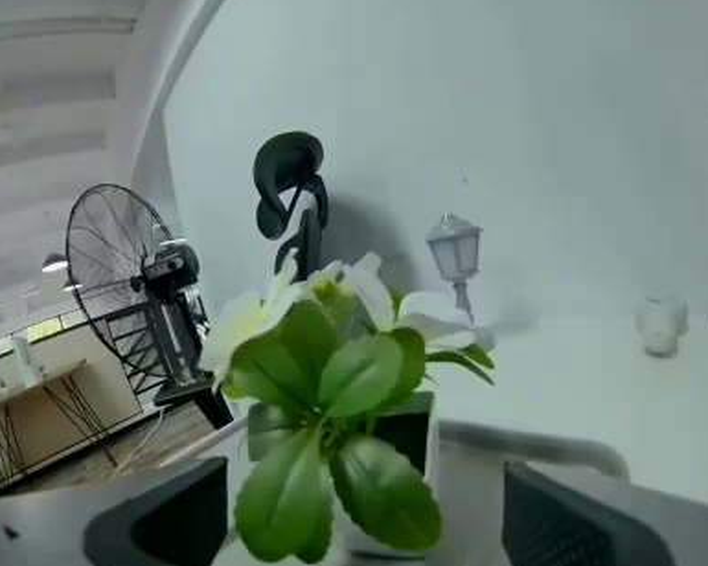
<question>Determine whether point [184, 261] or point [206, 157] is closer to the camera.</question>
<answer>point [184, 261]</answer>
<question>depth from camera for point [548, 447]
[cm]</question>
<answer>13.3 cm</answer>
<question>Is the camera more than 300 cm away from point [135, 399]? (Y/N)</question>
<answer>N</answer>
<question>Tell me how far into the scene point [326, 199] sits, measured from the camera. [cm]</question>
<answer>58.4 cm</answer>
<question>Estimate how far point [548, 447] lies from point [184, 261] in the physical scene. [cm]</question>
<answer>104.8 cm</answer>
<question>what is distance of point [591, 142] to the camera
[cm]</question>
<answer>31.4 cm</answer>
